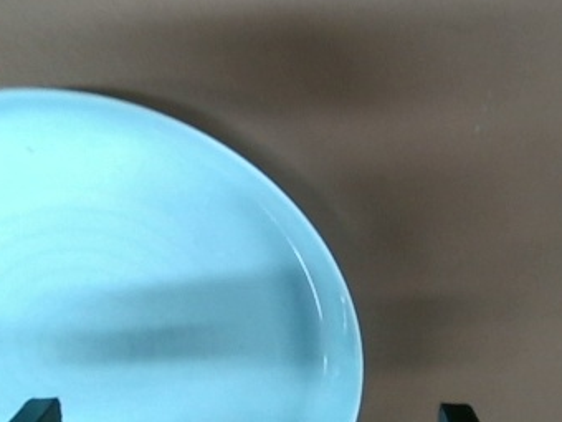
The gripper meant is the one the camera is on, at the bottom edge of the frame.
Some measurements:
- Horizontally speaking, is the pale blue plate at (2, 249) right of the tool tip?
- nope
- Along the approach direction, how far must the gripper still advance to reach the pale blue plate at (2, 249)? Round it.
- 0.05 metres
